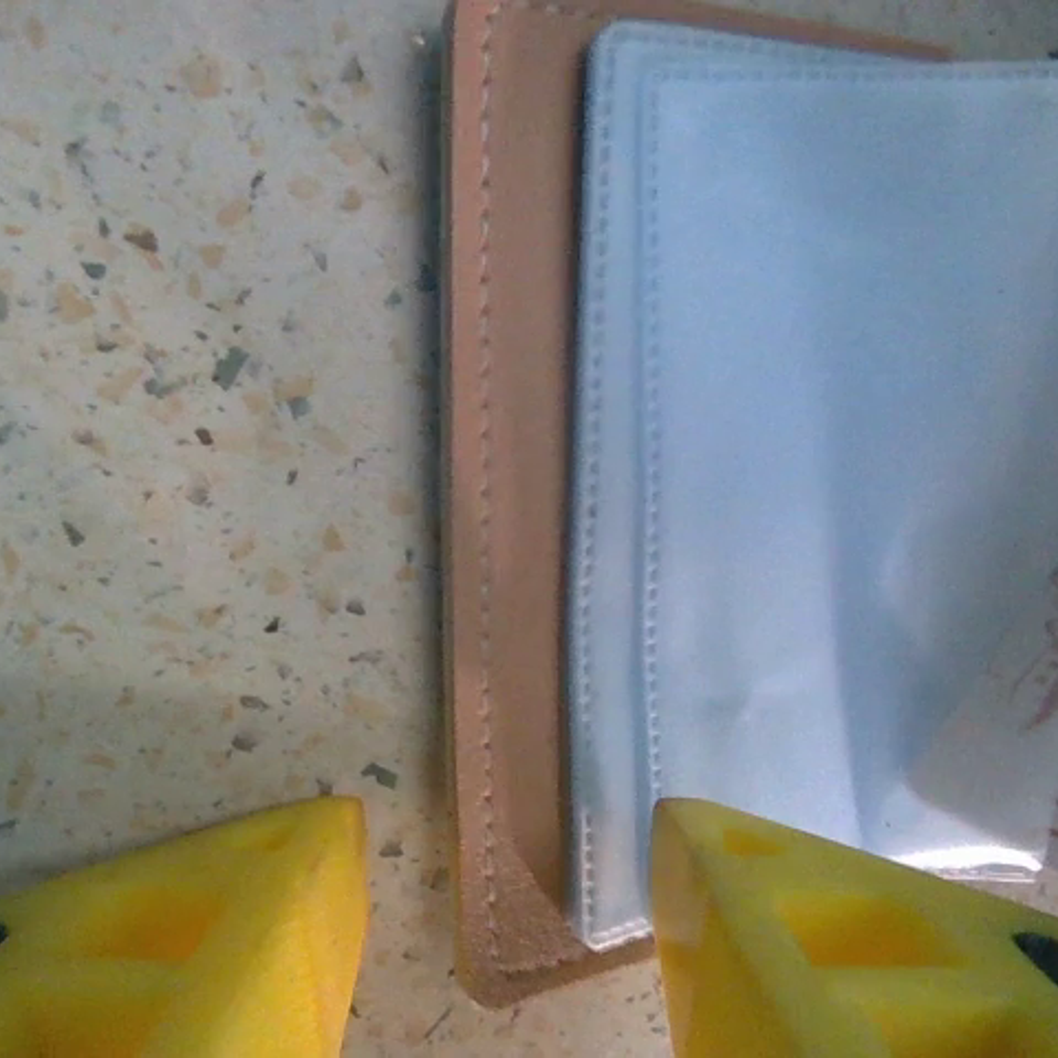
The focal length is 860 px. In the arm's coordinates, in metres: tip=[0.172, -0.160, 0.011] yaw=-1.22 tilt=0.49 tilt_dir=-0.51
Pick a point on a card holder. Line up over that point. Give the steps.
Card holder: pixel (843, 276)
Spot straight below the gripper: (499, 835)
Offset right in the image ≈ 0.042 m
Offset up in the image ≈ 0.061 m
Image right, in the arm's axes = (cos(yaw), sin(yaw)) = (cos(-1.22), sin(-1.22)) = (0.344, -0.939)
Image up, in the arm's axes = (-sin(yaw), cos(yaw)) = (0.939, 0.344)
Move = offset right * image right + offset up * image up = 0.042 * (0.344, -0.939) + 0.061 * (0.939, 0.344) = (0.072, -0.018) m
Target = tip + move = (0.172, -0.160) + (0.072, -0.018) = (0.244, -0.178) m
Length of the move = sqrt(0.072^2 + (-0.018)^2) = 0.074 m
Lined up already (within 0.02 m)? 0.074 >= 0.02, so no
